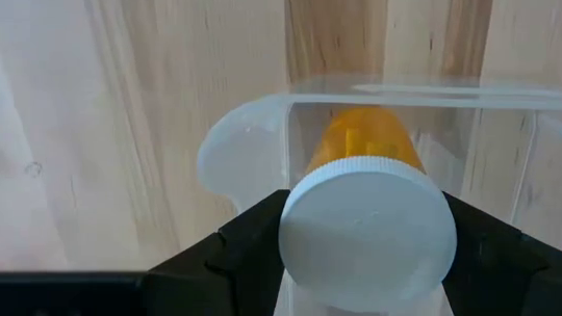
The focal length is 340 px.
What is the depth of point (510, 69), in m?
0.156
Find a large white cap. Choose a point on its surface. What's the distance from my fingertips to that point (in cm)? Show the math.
Where the fingertips would meet: at (363, 207), depth ≈ 11.0 cm
Large white cap: at (367, 235), depth ≈ 7.7 cm
Forward = object depth - fingertip depth = 7.7 - 11.0 = -3.3 cm
Right of the fingertips ≈ -0.2 cm
Down from the fingertips ≈ 0.1 cm
Straight-line distance = √(forward² + right² + down²) = √((-3.3)² + (-0.2)² + 0.1²) = 3.3 cm
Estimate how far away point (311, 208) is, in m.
0.077
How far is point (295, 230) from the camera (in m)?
0.079
